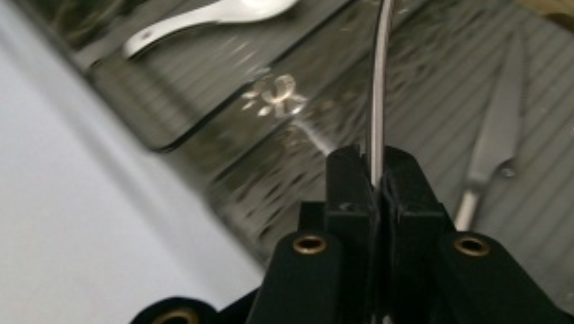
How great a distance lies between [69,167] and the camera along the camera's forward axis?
0.267 meters

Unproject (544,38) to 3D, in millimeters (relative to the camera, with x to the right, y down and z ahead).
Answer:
(169, -81, 251)

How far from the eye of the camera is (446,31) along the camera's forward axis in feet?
0.860

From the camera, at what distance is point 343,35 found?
27.5cm

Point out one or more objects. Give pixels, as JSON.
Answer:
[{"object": "thin metal utensil handle", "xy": [379, 42]}]

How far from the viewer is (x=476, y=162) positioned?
0.734 ft

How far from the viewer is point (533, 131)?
0.227 meters

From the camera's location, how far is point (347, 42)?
0.271 m

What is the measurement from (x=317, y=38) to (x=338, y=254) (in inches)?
9.07

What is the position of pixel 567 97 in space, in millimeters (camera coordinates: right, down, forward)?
(170, -39, 233)

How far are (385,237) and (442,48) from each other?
21.2cm

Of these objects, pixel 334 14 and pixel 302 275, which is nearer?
pixel 302 275

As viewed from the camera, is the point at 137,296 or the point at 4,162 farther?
the point at 4,162

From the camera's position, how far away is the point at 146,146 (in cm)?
26.3

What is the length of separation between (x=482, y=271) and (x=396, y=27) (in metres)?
0.237

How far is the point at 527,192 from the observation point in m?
0.213

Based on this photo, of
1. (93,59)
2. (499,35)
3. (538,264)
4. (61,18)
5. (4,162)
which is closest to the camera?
(538,264)

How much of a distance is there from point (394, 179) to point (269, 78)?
19.4cm
